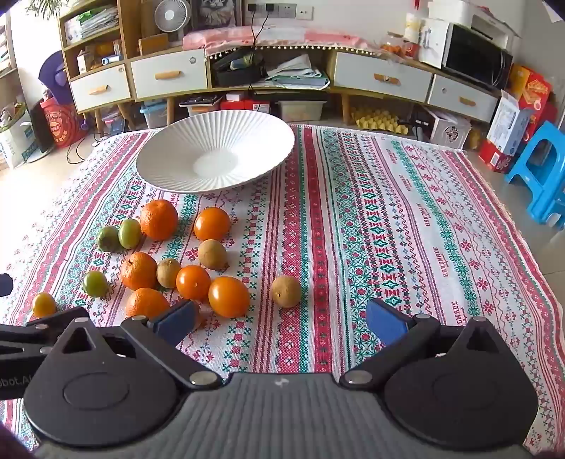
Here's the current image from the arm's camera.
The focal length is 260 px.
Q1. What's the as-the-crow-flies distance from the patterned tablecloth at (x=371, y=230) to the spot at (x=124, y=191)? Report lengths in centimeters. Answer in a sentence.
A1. The direct distance between the patterned tablecloth at (x=371, y=230) and the spot at (x=124, y=191) works out to 24.3 cm.

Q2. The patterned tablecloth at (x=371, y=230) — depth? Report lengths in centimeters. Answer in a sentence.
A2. The patterned tablecloth at (x=371, y=230) appears at a camera distance of 21.1 cm.

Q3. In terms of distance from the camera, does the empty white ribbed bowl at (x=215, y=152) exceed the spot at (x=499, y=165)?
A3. no

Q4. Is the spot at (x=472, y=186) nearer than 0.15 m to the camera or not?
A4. no

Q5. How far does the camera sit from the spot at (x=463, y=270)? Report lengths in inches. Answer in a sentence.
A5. The distance from the camera to the spot at (x=463, y=270) is 7.1 in.

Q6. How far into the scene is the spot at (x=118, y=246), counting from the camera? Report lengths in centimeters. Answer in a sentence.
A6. Measured from the camera, the spot at (x=118, y=246) is 18.9 cm away.

